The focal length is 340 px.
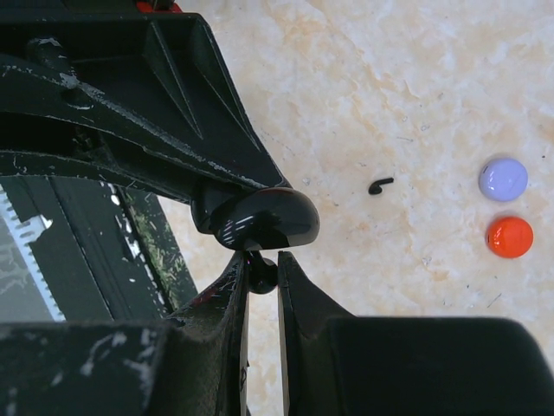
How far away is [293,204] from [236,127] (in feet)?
0.149

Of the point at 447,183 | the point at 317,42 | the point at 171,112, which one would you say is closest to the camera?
the point at 171,112

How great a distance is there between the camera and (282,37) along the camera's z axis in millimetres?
363

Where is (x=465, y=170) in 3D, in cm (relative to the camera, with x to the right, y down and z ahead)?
(21.7, -4.7, 38.7)

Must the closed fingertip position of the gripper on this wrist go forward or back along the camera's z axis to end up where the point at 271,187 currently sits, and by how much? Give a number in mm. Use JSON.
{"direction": "back", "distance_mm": 21}

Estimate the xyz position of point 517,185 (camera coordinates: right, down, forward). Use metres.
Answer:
(0.265, -0.028, 0.370)

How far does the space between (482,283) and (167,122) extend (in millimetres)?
421

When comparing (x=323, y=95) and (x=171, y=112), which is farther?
(x=323, y=95)

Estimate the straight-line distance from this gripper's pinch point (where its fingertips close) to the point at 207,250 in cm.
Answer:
25.3

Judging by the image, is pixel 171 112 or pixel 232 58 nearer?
pixel 171 112

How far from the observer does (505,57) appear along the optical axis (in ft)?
1.219

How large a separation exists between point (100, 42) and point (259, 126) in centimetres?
26.3

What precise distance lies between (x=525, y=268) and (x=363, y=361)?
1.569 feet

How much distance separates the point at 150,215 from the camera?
39.6 cm

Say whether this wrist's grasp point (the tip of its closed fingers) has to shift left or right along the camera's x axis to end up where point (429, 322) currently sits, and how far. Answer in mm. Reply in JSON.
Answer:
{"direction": "right", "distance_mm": 19}

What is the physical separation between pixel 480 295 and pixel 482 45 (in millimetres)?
289

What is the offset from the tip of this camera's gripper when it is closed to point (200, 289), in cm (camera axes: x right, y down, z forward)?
(-8.6, 7.1, 24.8)

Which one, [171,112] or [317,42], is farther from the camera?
[317,42]

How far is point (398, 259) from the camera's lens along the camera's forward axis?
15.74 inches

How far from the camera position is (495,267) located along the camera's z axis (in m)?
0.404

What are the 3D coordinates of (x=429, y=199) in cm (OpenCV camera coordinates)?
(17.7, -1.3, 39.1)

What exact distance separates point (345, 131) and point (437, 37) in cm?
14.1

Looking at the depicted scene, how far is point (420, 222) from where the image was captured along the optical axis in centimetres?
39.4

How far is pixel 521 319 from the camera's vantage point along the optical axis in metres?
0.414

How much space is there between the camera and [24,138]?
0.127 metres

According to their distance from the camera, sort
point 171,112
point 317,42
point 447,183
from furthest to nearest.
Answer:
point 447,183
point 317,42
point 171,112

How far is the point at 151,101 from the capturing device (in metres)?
0.127
